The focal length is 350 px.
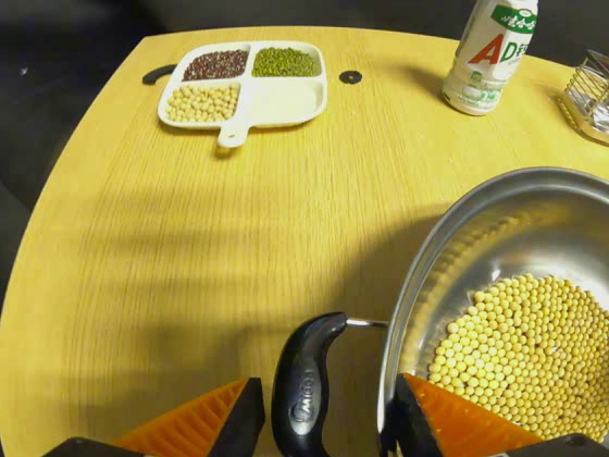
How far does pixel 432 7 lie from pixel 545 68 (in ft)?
0.750

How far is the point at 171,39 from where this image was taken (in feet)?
1.347

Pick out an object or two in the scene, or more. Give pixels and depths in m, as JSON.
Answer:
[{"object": "counter", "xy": [191, 229], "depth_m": 0.238}, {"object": "steel pot", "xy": [550, 218], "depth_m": 0.198}]

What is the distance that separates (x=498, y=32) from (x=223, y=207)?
297 millimetres

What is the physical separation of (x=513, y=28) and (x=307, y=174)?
0.807 feet

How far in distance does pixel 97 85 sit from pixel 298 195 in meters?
0.500

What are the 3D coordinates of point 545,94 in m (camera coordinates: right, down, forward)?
(0.341, -0.218, 0.375)

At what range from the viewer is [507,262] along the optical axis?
21.5 cm

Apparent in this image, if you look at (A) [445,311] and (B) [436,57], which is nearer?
(A) [445,311]

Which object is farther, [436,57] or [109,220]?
[436,57]

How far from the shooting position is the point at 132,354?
0.606 feet

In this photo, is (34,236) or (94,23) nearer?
(34,236)

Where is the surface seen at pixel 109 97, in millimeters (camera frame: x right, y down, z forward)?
(-221, -165, 322)

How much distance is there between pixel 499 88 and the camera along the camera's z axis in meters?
0.293

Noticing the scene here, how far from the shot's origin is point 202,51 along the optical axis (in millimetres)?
344

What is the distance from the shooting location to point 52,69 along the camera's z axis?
0.417 metres

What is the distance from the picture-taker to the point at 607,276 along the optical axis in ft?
0.660

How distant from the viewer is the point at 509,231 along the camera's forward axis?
0.202m
